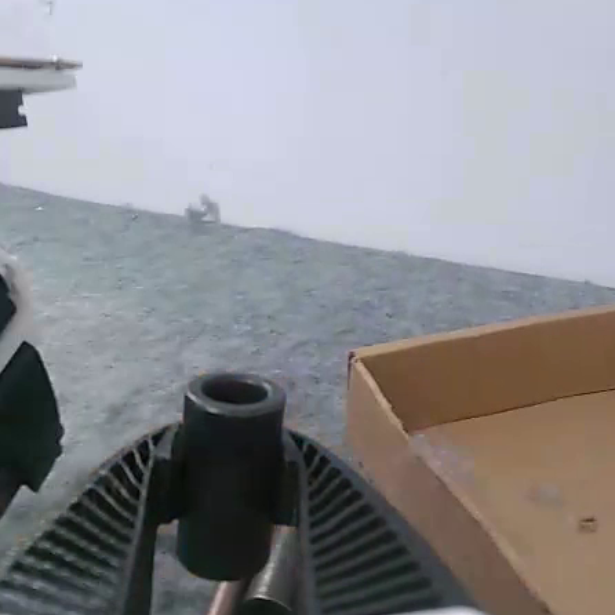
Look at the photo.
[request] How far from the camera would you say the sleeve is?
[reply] around 10.8 cm
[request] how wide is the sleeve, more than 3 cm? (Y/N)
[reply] N
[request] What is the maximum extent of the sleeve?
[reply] around 3.7 cm
